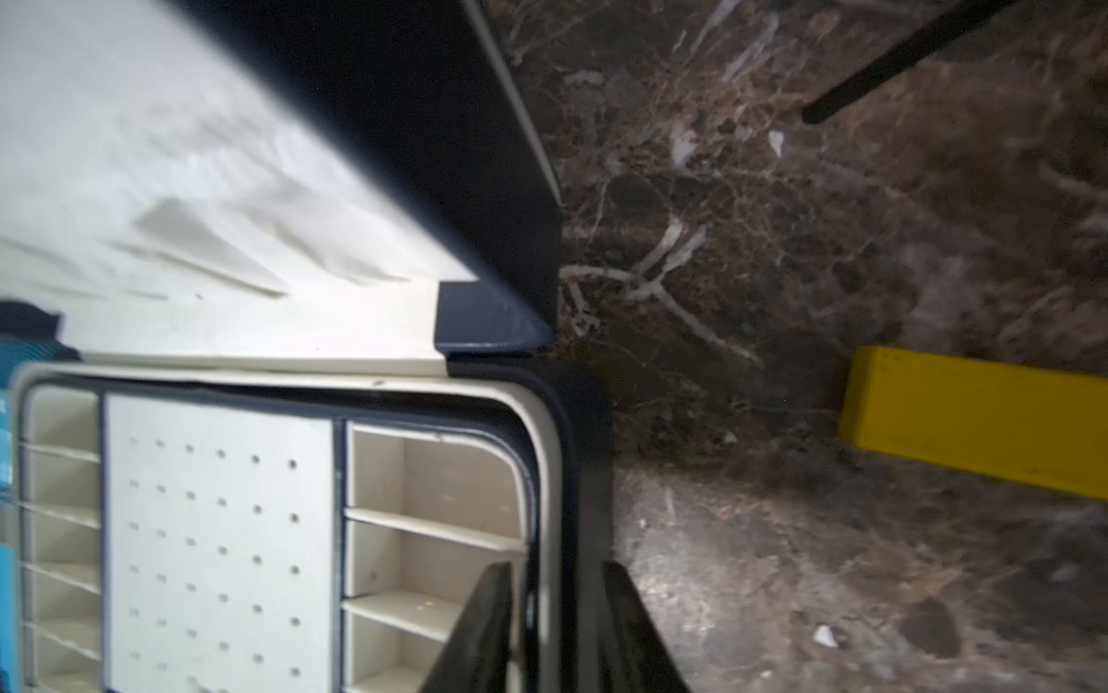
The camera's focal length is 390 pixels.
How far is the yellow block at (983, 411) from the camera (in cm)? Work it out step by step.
True size ≈ 2.9 cm
Edge pixels: (971, 471), (993, 363)
Size in the image = √((993 - 971)² + (471 - 363)²) = 110 px
Depth = focal length × true size / size in the image = 390 × 2.9 / 110 = 10.3 cm
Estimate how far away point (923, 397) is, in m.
0.111
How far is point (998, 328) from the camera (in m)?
0.117
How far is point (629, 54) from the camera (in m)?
0.148
